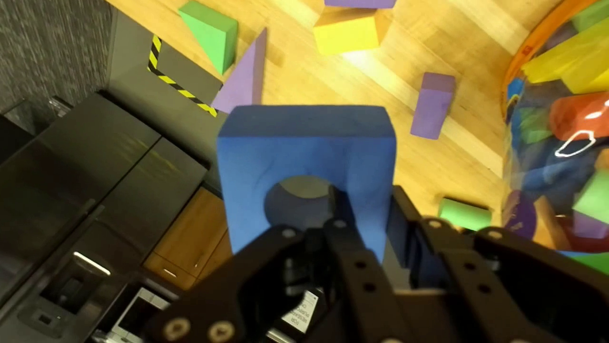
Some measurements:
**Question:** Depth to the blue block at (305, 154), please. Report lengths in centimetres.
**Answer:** about 14.7 centimetres

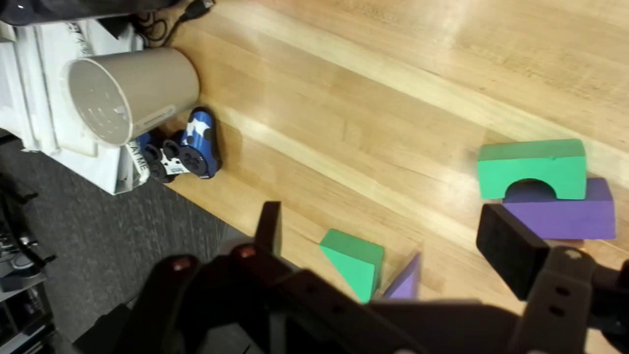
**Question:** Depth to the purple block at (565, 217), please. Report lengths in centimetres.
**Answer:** about 29.2 centimetres

